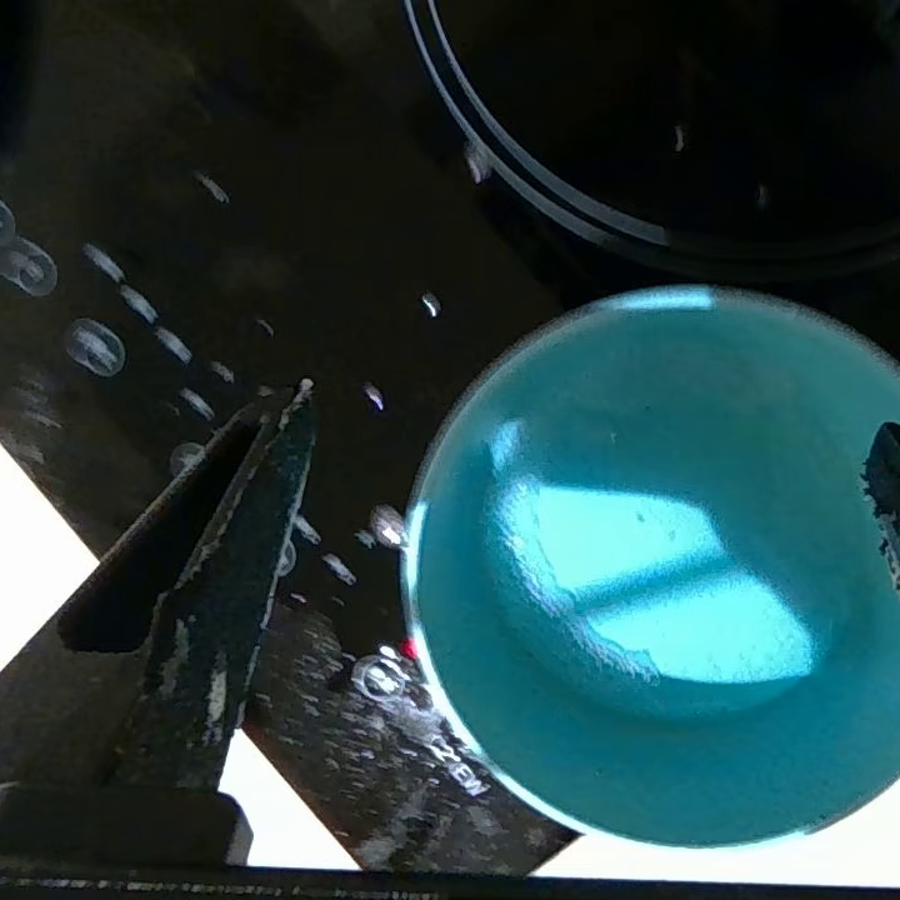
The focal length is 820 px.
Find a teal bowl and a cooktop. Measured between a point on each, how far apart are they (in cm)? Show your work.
Teal bowl: pixel (675, 564), depth ≈ 20.8 cm
Cooktop: pixel (211, 151), depth ≈ 21.9 cm
Gap across the image ≈ 16.6 cm
Depth gap = 21.9 - 20.8 = 1.1 cm
Straight-line distance = sqrt(gap across the image^2 + depth gap^2) = sqrt(16.6^2 + 1.1^2) = 16.6 cm
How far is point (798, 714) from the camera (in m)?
0.198
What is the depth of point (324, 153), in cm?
21.6
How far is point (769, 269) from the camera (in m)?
0.206
